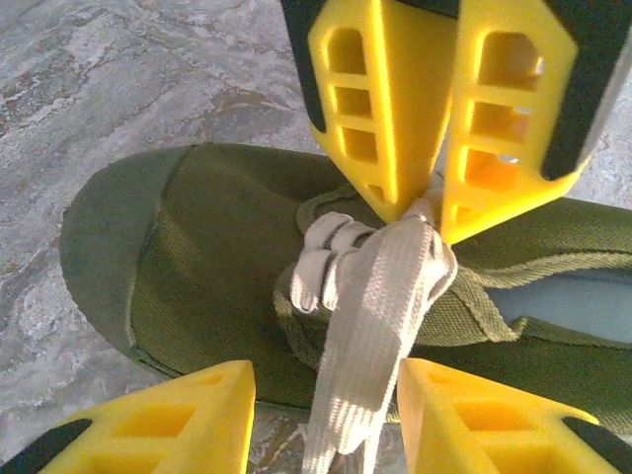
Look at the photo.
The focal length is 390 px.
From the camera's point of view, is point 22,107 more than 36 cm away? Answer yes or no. no
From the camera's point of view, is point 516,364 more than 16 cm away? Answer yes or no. no
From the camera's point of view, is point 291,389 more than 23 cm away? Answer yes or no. no
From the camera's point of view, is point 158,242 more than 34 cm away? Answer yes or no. no
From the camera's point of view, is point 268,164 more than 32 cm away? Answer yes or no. no
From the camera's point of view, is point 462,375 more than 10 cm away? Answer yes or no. no
